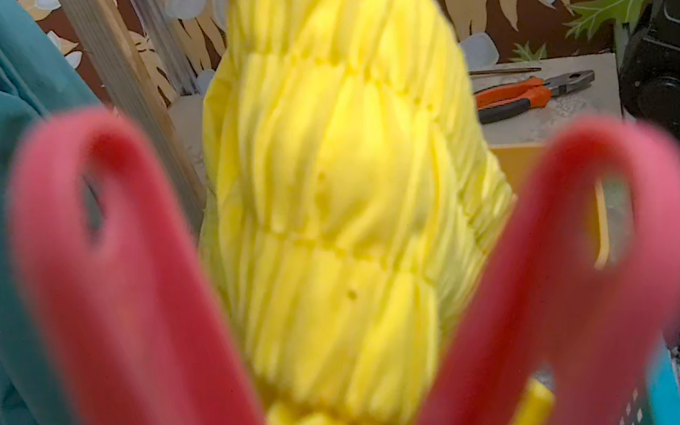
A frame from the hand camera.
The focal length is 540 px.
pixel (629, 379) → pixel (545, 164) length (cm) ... 2.5
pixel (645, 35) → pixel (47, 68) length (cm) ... 40.0
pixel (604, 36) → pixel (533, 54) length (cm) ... 9.3
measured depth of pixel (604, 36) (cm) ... 71.9
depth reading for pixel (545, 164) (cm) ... 7.3
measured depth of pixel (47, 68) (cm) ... 21.1
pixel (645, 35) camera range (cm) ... 39.8
